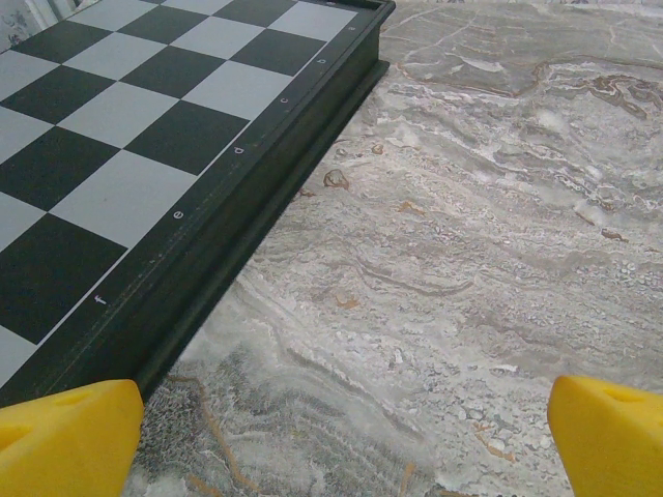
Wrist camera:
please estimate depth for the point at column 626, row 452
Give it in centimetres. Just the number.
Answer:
6.9
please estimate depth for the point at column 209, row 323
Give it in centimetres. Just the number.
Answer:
16.9
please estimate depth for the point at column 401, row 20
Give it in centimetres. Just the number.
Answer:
33.0
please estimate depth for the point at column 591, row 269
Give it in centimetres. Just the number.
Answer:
18.2
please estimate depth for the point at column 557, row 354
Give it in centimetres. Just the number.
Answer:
15.9
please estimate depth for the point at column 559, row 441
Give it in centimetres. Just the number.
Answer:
9.0
